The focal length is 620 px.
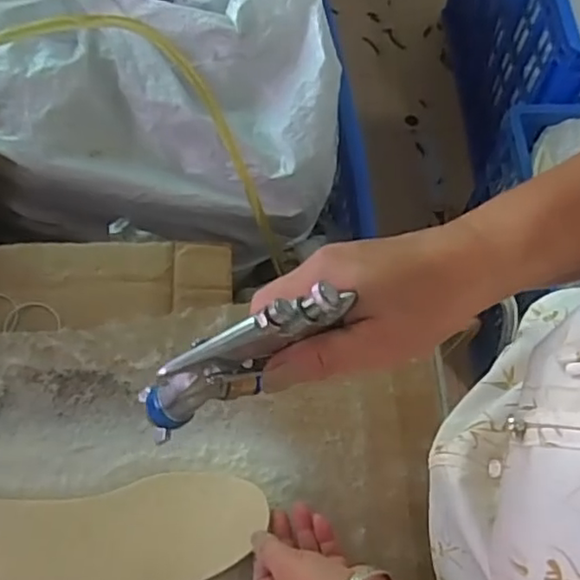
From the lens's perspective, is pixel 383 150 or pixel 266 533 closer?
pixel 266 533

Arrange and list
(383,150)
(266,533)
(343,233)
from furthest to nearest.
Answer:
(383,150)
(343,233)
(266,533)

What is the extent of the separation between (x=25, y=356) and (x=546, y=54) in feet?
3.527

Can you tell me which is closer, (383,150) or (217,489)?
(217,489)

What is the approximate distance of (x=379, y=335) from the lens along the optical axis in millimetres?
299

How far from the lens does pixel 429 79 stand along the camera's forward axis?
171.5 cm

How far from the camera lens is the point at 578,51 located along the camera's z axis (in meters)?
1.107

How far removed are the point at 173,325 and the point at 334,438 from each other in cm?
18.3

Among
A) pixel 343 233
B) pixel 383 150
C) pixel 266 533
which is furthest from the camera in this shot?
pixel 383 150

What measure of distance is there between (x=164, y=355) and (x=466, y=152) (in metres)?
1.247

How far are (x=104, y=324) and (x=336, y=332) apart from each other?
0.350 metres

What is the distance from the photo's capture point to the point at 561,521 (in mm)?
246

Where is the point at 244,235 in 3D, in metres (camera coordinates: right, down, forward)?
(-0.054, -0.061, 0.746)

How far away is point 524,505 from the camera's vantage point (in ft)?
0.875

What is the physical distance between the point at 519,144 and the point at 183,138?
0.722 metres

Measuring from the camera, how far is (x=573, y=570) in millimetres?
234

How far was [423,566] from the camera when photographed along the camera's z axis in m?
0.509

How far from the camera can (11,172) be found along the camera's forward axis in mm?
690

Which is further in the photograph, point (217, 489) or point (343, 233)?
point (343, 233)

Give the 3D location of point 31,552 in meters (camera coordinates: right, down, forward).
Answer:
(-0.207, 0.212, 0.479)

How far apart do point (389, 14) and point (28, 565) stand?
173.1cm

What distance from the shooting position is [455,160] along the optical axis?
160.2cm

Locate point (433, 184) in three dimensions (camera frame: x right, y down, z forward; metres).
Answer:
(0.352, -0.250, 1.564)
